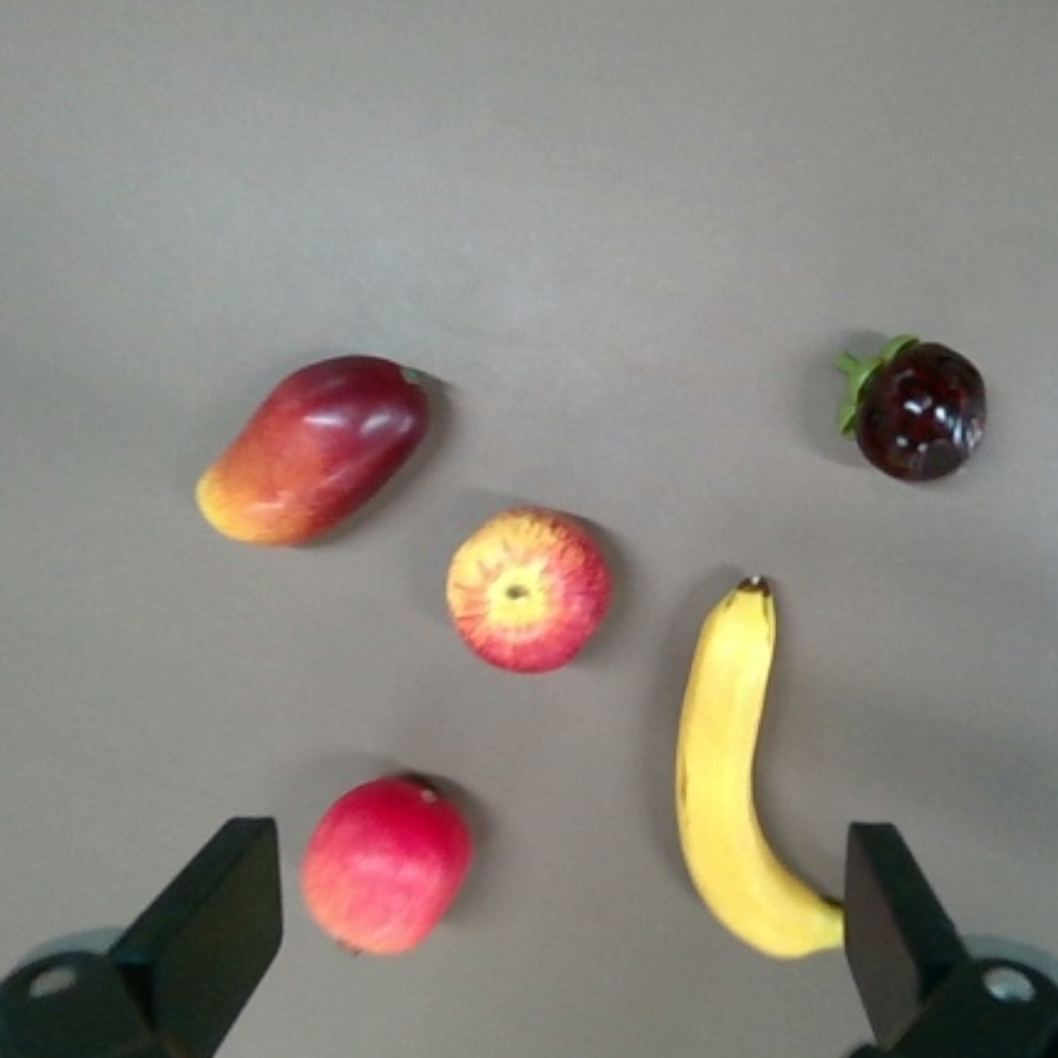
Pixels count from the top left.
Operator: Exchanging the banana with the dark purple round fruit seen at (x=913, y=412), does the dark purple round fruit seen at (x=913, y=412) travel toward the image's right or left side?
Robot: Left.
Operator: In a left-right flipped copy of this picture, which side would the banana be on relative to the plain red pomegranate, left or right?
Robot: Left.
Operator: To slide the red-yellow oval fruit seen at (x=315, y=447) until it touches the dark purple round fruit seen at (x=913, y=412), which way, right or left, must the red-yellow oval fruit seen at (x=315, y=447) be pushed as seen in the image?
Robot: Right.
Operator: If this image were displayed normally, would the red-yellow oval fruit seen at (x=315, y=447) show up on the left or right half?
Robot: Left.
